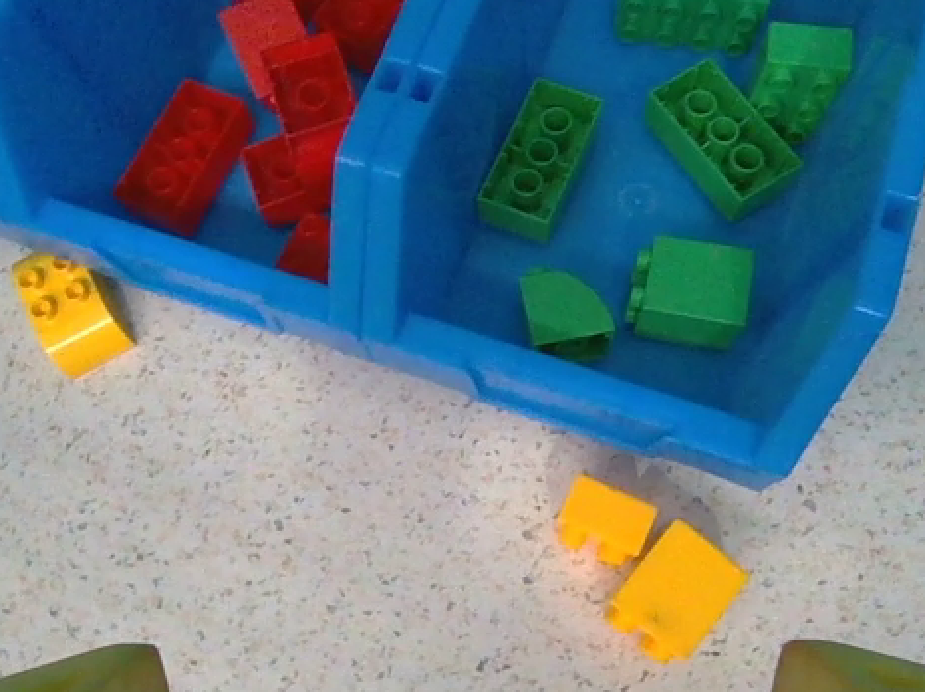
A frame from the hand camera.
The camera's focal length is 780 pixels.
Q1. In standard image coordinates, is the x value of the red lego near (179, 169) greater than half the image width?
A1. No.

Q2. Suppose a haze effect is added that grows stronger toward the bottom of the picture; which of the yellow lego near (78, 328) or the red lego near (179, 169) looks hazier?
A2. The yellow lego.

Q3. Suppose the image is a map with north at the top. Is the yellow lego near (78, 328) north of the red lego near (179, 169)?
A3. No.

